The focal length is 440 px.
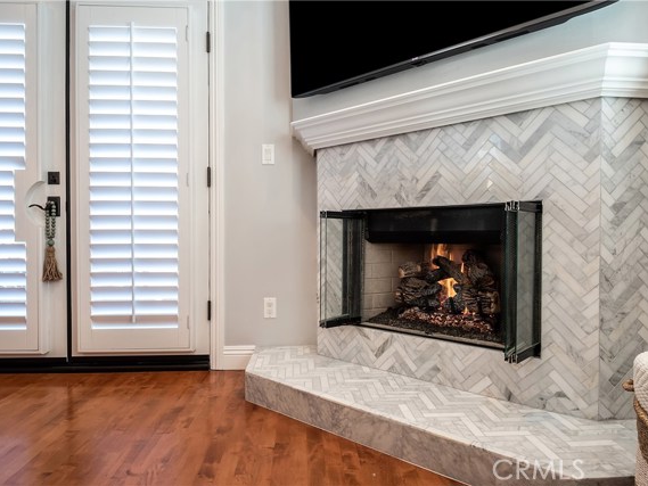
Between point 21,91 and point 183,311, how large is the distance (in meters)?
1.55

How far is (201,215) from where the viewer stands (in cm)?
256

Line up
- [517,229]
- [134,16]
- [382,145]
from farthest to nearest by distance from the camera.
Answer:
[134,16]
[382,145]
[517,229]

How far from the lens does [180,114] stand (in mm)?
2525

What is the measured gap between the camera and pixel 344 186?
7.34 ft

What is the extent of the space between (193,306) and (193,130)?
39.9 inches

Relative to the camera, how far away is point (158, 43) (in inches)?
98.0

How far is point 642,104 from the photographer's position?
59.2 inches

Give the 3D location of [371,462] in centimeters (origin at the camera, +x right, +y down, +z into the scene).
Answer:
(16, 74, 149)

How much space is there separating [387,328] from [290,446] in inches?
28.1

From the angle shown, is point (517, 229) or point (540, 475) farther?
point (517, 229)

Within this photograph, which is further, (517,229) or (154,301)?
(154,301)

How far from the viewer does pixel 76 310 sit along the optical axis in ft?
8.32

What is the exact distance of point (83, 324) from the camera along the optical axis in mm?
2515

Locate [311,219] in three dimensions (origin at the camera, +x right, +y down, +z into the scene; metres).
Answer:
(-0.07, -0.14, 2.57)

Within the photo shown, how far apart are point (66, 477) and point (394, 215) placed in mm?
1599

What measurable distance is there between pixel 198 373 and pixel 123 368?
1.47ft

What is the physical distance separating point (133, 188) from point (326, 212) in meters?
1.15

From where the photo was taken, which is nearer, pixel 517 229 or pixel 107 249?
pixel 517 229

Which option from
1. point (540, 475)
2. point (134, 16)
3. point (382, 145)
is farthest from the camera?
point (134, 16)

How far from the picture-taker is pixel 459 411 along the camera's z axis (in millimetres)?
1564

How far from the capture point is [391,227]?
2106 mm

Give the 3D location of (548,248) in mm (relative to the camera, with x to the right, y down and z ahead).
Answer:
(798, 20, 1569)
